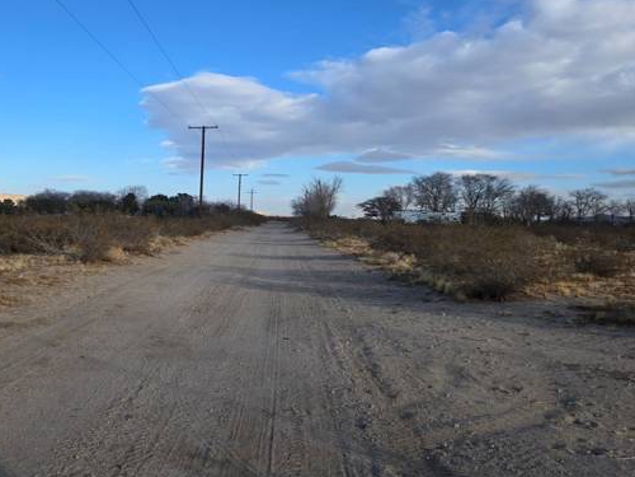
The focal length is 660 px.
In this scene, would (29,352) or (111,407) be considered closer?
(111,407)

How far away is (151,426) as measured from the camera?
222 inches

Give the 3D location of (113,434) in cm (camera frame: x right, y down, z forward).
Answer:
(-167, 160, 542)

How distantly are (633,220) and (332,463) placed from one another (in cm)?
6688

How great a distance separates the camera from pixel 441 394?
707 cm

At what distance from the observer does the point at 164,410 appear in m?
6.17

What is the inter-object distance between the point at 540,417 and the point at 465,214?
20.9 m

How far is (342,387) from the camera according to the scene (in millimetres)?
7276

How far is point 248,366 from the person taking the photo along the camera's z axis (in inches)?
319

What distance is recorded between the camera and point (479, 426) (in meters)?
5.94

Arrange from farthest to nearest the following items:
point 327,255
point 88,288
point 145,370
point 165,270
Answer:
point 327,255
point 165,270
point 88,288
point 145,370

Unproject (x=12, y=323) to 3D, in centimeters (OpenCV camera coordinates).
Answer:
(-486, 135, 1042)

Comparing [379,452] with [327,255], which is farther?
[327,255]

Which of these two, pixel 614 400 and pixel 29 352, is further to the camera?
pixel 29 352

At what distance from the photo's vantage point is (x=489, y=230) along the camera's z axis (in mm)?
18611

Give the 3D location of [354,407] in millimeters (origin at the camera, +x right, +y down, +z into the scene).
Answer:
(357, 1627, 6495)

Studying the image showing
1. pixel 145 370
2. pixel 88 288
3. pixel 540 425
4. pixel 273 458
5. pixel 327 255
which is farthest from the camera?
pixel 327 255

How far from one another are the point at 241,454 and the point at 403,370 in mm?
3545

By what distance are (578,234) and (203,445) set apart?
4087 cm

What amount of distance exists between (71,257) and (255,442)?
17851 millimetres

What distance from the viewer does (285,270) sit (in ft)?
73.8

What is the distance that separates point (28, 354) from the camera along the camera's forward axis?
27.5 feet

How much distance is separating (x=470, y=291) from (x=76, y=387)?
9.78m
